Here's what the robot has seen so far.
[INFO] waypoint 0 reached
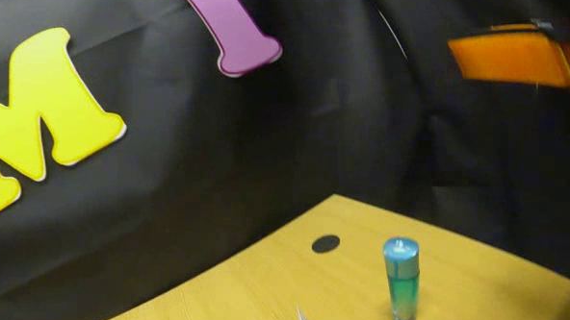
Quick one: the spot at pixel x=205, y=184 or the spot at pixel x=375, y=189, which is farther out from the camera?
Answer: the spot at pixel x=375, y=189
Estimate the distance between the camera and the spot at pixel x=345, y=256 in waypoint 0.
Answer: 46.4 centimeters
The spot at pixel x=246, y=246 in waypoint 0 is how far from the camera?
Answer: 59.8 centimeters
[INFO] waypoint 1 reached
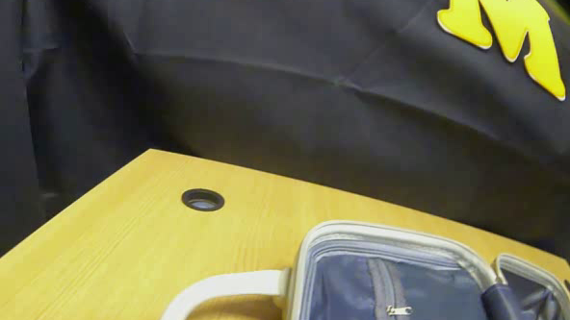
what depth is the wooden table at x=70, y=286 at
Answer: 15.1 centimeters
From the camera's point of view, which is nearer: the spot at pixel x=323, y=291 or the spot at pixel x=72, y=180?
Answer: the spot at pixel x=323, y=291
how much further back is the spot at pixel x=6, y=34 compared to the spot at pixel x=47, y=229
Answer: 9.8 centimeters
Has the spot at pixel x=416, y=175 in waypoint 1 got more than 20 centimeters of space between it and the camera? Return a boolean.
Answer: true
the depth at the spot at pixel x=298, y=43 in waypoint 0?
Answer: 65.8 centimeters
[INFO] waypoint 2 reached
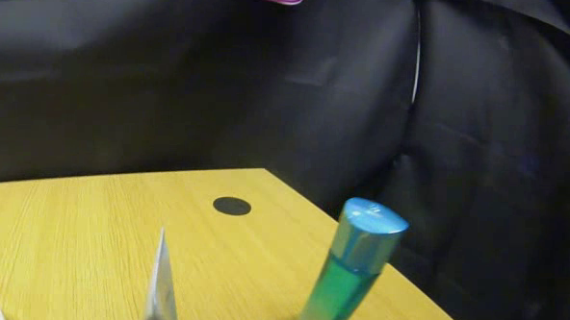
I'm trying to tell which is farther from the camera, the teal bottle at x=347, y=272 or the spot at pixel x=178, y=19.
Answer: the spot at pixel x=178, y=19
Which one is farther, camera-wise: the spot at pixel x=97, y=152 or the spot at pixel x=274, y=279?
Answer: the spot at pixel x=97, y=152
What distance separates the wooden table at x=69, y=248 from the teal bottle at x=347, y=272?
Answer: 26.3 centimeters
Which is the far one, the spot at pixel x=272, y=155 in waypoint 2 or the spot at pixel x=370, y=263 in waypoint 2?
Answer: the spot at pixel x=272, y=155 in waypoint 2
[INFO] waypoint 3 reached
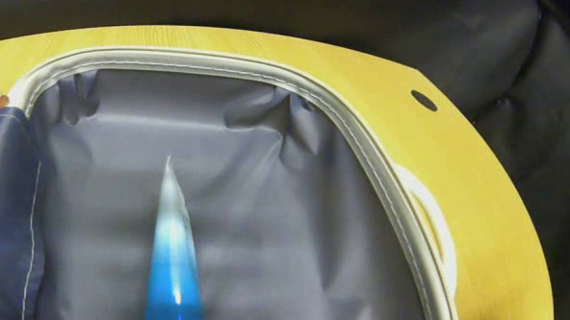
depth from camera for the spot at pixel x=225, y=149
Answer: 22.0 centimeters
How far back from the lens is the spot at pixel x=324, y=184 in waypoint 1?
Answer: 48.3 centimeters
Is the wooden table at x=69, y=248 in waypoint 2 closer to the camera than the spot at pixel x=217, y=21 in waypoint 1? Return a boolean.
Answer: true
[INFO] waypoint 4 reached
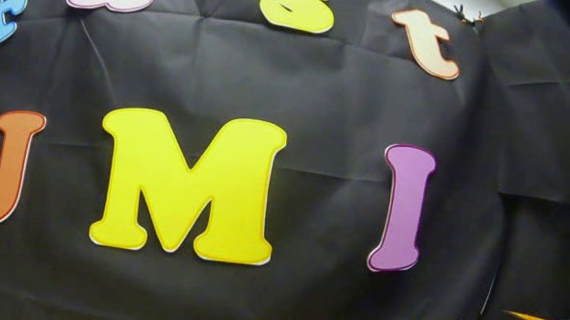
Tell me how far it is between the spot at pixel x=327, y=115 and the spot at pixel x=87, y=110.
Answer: 47.7 centimeters
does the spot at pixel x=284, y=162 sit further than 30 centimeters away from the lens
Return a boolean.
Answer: true
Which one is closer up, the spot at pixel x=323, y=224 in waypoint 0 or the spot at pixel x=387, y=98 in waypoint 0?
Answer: the spot at pixel x=323, y=224 in waypoint 0
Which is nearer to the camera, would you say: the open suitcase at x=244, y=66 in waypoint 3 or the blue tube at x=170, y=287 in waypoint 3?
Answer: the blue tube
